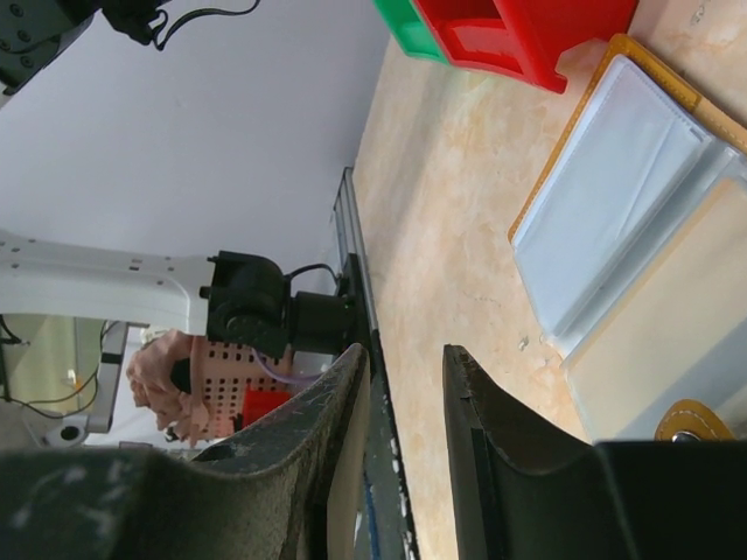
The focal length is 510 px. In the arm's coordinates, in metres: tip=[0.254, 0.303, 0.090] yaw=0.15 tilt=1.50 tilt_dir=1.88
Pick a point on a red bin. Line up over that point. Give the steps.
Red bin: at (512, 22)
Where the gripper would land: (593, 382)
Error right in the picture ~ 0.043 m, ignoring height (the point only appears left of the landing spot because of the viewpoint)
Error up in the picture ~ 0.113 m
Picture right, in the arm's axes = (cos(yaw), sin(yaw)) = (cos(0.15), sin(0.15)) = (0.989, 0.149)
Picture up, in the arm's axes = (-sin(yaw), cos(yaw)) = (-0.149, 0.989)
Move = error right * picture right + error up * picture up = 0.043 * (0.989, 0.149) + 0.113 * (-0.149, 0.989) = (0.026, 0.118) m
Target = tip + move = (0.254, 0.303) + (0.026, 0.118) = (0.280, 0.421) m
Distance to move = sqrt(0.026**2 + 0.118**2) = 0.121 m
Already lined up (within 0.02 m)? 0.121 >= 0.02, so no
